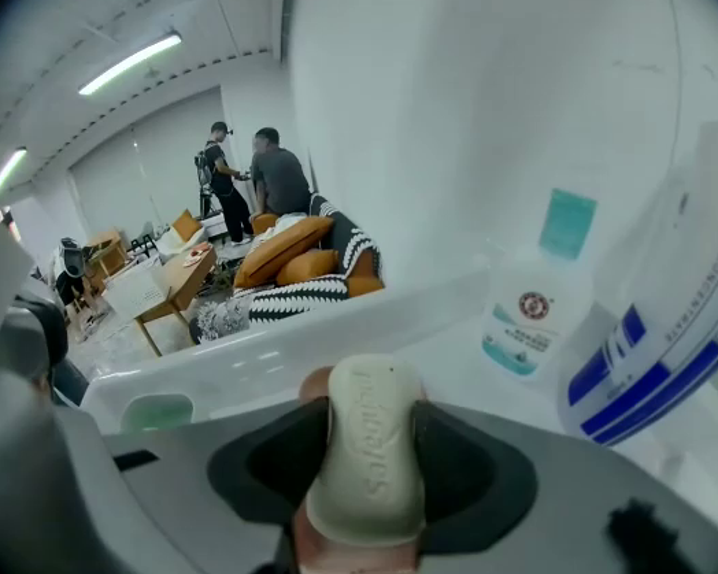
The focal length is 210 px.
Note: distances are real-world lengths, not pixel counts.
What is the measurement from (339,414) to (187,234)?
153.36 inches

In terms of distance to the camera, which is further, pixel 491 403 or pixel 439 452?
pixel 491 403

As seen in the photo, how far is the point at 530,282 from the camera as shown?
3.62 inches

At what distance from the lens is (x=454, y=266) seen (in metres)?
0.324

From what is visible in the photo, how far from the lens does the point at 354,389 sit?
9.6 centimetres

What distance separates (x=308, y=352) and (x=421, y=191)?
34.4cm

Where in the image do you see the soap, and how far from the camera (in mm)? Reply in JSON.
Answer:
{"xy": [370, 481], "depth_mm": 68}

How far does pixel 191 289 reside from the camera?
1163mm

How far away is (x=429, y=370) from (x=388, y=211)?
18.10 inches

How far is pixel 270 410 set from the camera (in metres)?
0.131

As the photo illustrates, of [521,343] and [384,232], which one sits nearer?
[521,343]

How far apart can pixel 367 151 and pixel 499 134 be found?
1.450ft

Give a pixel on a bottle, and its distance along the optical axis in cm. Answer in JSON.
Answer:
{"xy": [535, 303], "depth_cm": 9.2}

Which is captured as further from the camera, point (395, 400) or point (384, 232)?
point (384, 232)

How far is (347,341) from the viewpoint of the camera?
0.163 m

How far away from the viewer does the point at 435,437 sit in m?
0.068

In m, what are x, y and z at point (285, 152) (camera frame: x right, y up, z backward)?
(-0.652, 1.179, -1.608)

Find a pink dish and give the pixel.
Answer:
(345, 548)

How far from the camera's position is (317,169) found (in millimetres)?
1523

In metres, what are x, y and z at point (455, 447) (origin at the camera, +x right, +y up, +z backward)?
(0.034, -0.058, -0.057)
